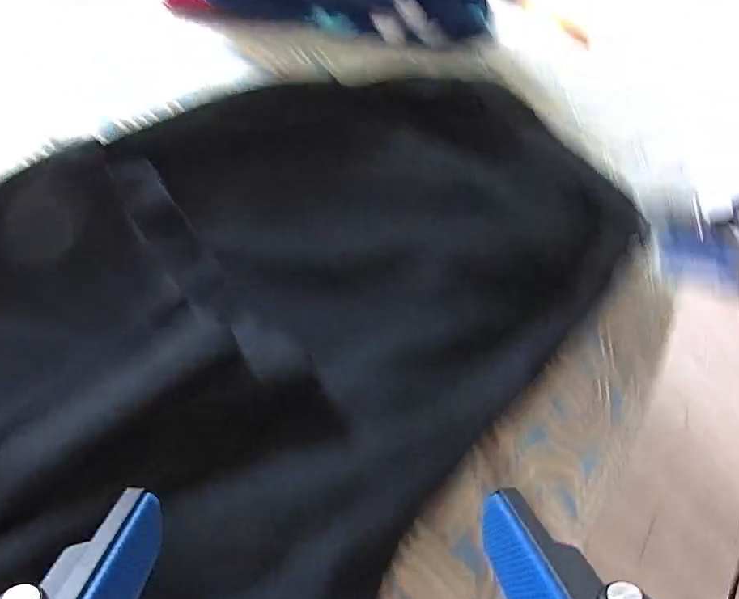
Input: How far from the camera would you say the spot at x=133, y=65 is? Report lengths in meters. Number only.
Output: 0.332
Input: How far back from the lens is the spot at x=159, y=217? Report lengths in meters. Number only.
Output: 0.223
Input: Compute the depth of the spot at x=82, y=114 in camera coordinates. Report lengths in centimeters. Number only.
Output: 28.3
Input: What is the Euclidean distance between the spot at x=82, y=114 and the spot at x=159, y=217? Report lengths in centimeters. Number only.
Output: 14.2
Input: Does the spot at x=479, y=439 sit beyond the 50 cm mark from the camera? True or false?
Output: false
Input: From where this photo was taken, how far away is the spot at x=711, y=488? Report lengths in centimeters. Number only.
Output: 106.1
